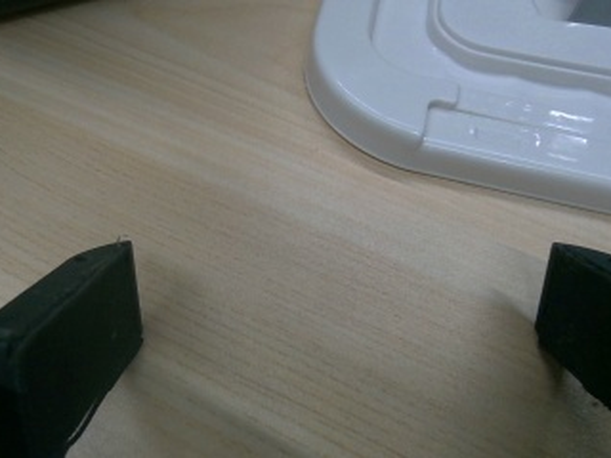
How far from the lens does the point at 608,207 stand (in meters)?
0.113

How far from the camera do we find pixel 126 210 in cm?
11.4

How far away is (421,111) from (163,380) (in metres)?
0.095

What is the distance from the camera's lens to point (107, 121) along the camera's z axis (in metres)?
0.128

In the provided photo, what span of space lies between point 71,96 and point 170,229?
2.47 inches

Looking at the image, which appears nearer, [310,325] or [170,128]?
[310,325]

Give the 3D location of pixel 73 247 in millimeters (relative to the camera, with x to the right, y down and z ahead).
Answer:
(-62, 5, 109)

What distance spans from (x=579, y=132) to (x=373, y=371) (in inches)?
3.43

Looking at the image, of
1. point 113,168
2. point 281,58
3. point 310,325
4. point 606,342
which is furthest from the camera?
point 281,58

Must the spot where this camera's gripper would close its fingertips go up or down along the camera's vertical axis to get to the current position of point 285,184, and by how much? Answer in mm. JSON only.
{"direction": "up", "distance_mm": 19}

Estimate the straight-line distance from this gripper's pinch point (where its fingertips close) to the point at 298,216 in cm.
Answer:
1.3

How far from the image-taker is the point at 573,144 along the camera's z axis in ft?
0.371

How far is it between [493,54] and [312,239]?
0.259 ft

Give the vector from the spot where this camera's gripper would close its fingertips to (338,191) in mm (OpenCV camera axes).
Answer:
(2, -17, 4)

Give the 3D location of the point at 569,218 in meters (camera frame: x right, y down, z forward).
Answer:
(0.072, -0.003, 0.113)

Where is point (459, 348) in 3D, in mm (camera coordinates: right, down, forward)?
(36, 28, 97)

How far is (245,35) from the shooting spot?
145mm

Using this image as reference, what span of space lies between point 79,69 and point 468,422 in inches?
6.11

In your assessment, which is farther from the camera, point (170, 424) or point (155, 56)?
point (155, 56)

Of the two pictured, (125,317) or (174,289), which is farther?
(174,289)

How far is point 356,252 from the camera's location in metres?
0.108

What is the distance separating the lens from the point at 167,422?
89mm

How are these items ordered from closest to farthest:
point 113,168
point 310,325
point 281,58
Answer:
point 310,325 < point 113,168 < point 281,58

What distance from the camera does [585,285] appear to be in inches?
2.89

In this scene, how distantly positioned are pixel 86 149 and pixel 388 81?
0.301 feet

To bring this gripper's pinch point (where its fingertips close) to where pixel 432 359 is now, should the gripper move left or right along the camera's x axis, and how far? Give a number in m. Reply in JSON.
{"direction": "right", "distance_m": 0.022}

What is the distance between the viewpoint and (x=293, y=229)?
111mm
